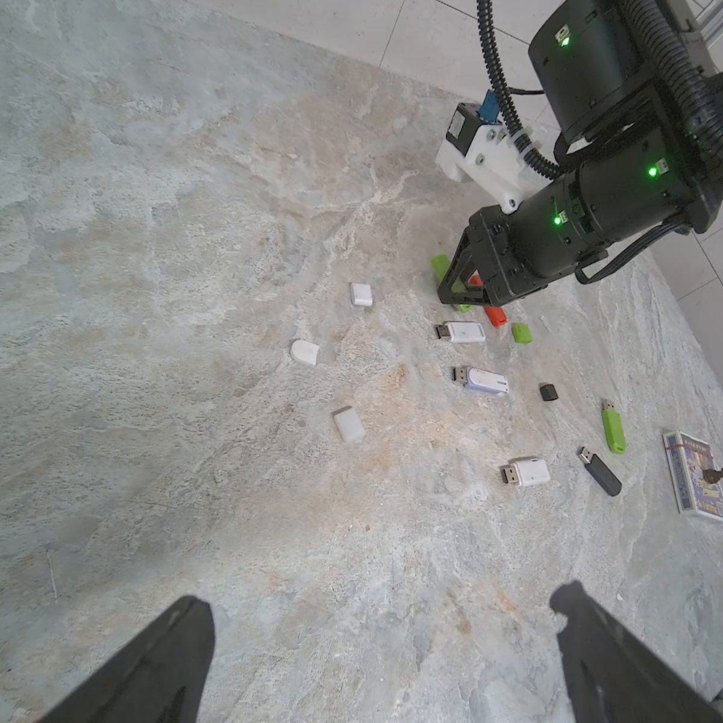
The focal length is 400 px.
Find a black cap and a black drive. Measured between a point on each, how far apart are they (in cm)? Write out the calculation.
Black cap: pixel (547, 393), depth ~ 39.5 cm
Black drive: pixel (603, 473), depth ~ 38.6 cm
Gap across the image ~ 8.7 cm
Depth gap = 39.5 - 38.6 = 0.9 cm
Distance = sqrt(gap across the image**2 + depth gap**2) = sqrt(8.7**2 + 0.9**2) = 8.7 cm
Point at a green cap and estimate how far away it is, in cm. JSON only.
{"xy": [522, 332], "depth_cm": 41.0}
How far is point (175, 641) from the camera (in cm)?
7.8
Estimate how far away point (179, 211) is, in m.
0.291
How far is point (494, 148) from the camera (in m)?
0.323
